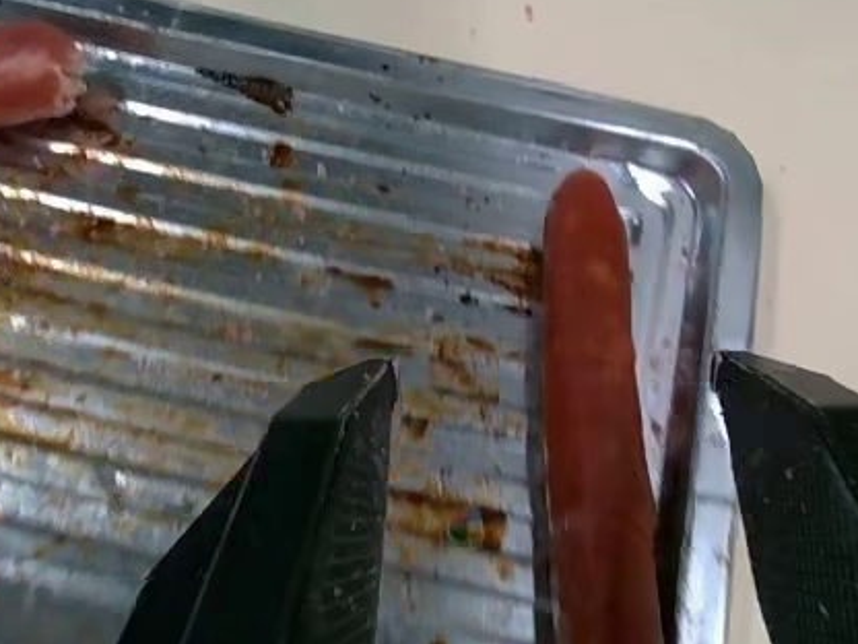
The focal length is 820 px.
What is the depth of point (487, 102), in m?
0.168
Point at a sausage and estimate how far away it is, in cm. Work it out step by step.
Pixel: (603, 506)
Edges: (547, 453), (642, 447)
Apparent span = sqrt((642 - 547)**2 + (453 - 447)**2) = 95 px
Actual span ~ 1.6 cm
Depth = focal length * actual span / apparent span = 820 * 1.6 / 95 = 13.8 cm
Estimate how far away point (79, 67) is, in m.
0.155
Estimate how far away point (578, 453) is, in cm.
13.2
